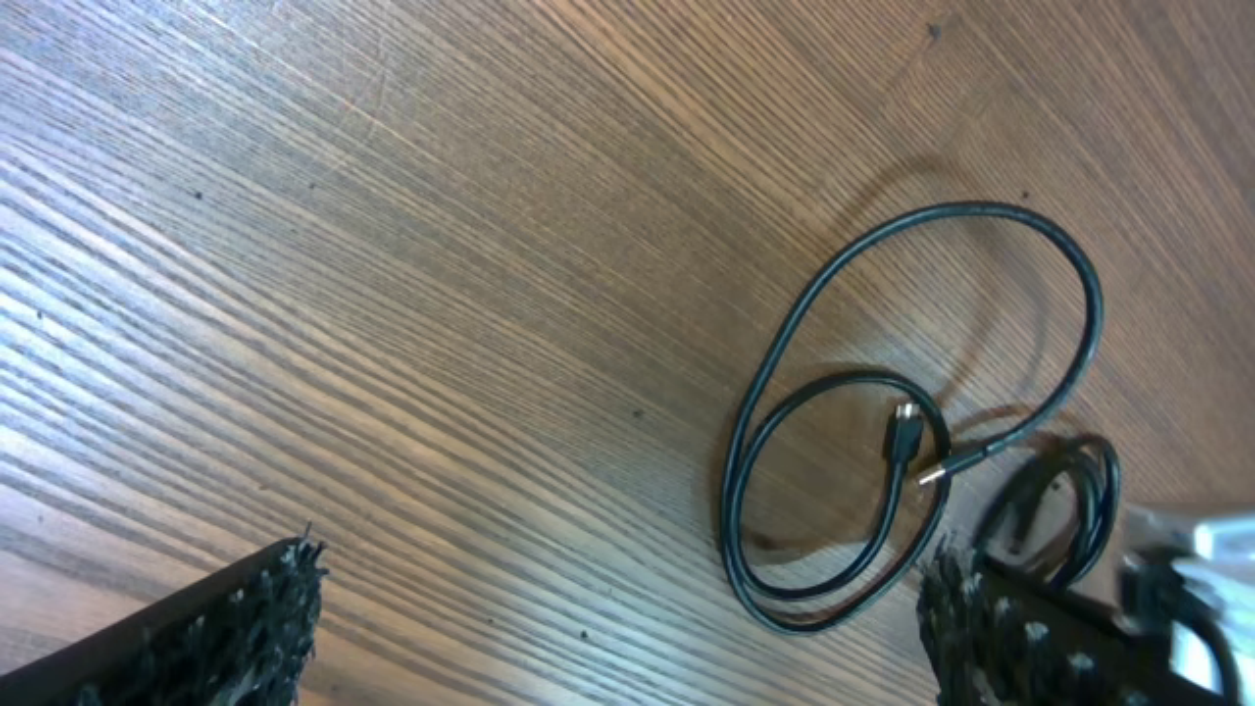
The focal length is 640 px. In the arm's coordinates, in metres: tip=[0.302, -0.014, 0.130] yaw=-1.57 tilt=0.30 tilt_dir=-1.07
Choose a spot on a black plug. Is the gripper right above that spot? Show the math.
Black plug: pixel (904, 432)
Going straight down, the gripper lands at: (521, 326)
Error right in the image ≈ 0.169 m
Error up in the image ≈ -0.059 m
Image right, in the arm's axes = (cos(yaw), sin(yaw)) = (cos(-1.57), sin(-1.57)) = (0.001, -1.000)
Image up, in the arm's axes = (-sin(yaw), cos(yaw)) = (1.000, 0.001)
Move = error right × image right + error up × image up = 0.169 × (0.001, -1.000) + (-0.059) × (1.000, 0.001) = (-0.059, -0.169) m
New position = tip + move = (0.302, -0.014) + (-0.059, -0.169) = (0.243, -0.183) m
Distance to move = √((-0.059)² + (-0.169)²) = 0.179 m
Lined up (within 0.02 m)? 0.179 ≥ 0.02, so no
